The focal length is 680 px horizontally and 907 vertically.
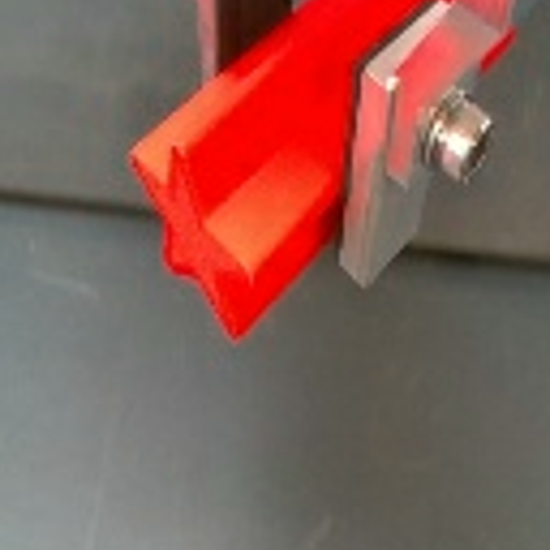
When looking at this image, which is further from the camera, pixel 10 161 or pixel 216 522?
pixel 10 161

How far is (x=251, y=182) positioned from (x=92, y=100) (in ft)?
0.51

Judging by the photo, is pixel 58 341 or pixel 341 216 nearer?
pixel 341 216

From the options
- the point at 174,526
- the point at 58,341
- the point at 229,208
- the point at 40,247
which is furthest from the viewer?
the point at 40,247

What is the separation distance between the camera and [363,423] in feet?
0.78

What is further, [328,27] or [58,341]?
[58,341]

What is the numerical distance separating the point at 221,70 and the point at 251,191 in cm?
2.4

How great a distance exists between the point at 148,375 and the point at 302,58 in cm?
13.1

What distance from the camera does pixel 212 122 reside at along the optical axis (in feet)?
0.41

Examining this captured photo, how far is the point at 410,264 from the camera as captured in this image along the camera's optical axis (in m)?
0.27

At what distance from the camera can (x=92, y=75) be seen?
0.871ft

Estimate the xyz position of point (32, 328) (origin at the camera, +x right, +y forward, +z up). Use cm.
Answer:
(-9.2, 25.3, -1.5)

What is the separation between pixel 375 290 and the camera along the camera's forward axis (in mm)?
264

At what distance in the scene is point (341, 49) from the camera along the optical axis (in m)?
0.15

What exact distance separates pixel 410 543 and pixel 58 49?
191mm

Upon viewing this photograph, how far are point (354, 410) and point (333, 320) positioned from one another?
0.03 metres

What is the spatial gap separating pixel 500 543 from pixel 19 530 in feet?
0.52

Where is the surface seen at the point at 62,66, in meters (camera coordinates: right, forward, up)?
(-0.084, 0.266, 0.062)

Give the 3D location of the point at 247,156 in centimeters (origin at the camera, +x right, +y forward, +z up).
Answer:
(-0.5, 13.1, 1.7)

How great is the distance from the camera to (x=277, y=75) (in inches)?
5.35

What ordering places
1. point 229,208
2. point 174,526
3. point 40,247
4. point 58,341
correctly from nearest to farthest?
1. point 229,208
2. point 174,526
3. point 58,341
4. point 40,247

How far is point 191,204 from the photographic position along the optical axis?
12.4cm

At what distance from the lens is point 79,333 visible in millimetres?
253
